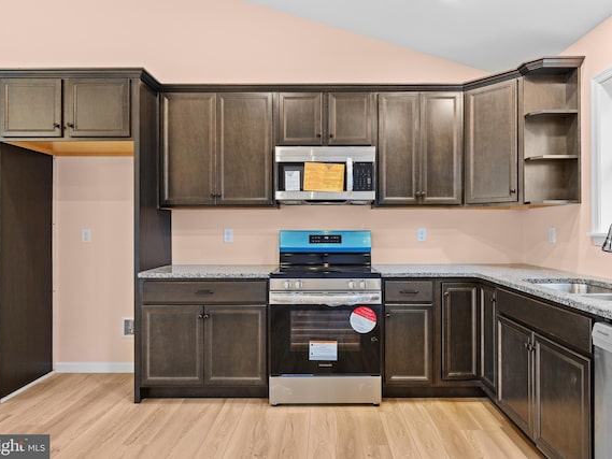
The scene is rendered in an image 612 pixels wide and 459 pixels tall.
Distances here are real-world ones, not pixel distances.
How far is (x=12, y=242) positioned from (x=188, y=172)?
1315 millimetres

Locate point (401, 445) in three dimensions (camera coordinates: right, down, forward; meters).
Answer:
(0.53, 1.19, 2.34)

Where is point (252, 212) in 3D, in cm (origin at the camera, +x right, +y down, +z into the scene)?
(-45, -14, 357)

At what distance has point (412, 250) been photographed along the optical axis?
11.6 ft

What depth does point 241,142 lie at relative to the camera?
323cm

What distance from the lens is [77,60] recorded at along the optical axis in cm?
359

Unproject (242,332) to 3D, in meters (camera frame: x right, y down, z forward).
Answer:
(-0.43, 0.71, 2.94)

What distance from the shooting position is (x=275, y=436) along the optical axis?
2.46m

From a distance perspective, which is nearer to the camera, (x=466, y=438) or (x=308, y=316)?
(x=466, y=438)

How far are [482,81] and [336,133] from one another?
113cm

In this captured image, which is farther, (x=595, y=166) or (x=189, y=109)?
(x=189, y=109)

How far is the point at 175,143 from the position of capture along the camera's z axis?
3.24m

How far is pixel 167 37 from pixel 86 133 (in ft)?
3.94

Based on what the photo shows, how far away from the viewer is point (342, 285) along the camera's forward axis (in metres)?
2.87

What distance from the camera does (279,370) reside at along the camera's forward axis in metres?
2.88

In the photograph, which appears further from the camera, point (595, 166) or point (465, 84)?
point (465, 84)

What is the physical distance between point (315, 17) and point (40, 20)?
226cm

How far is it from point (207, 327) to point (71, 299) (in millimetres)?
1403

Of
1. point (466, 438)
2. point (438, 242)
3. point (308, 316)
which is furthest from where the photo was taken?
point (438, 242)

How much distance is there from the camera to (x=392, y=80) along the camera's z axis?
356 centimetres

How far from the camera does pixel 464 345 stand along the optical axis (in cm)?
292

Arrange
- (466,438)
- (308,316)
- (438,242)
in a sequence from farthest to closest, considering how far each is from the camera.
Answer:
(438,242) → (308,316) → (466,438)

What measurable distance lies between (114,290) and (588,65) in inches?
152
